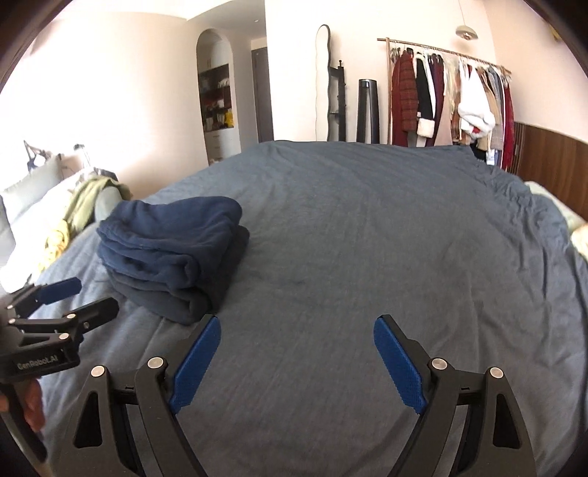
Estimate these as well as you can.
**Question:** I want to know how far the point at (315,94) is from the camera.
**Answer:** 146.0 cm

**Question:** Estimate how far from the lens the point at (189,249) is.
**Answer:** 24.3 cm

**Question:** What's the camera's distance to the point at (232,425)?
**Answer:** 14.3 cm

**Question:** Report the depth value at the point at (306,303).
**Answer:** 26.4 cm

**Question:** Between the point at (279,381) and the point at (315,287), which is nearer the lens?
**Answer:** the point at (279,381)

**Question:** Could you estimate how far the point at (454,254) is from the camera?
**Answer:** 32.6 cm

